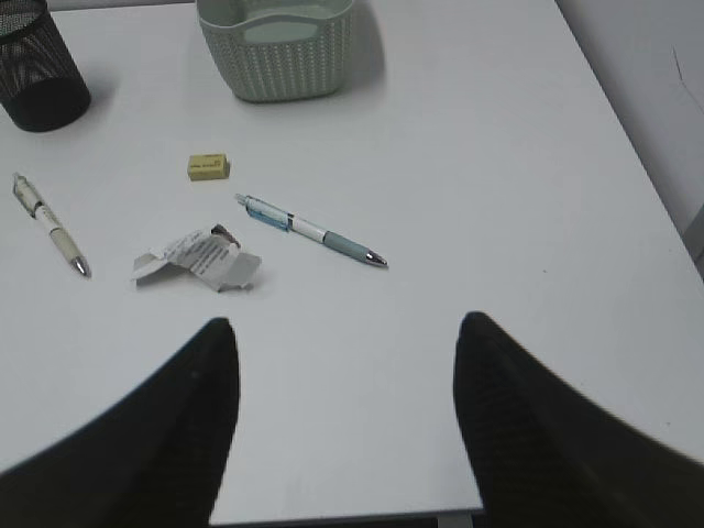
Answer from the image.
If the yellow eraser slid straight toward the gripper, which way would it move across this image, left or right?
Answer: right
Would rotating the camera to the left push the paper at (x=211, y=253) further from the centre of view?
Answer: no
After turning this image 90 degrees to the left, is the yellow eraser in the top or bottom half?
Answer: bottom
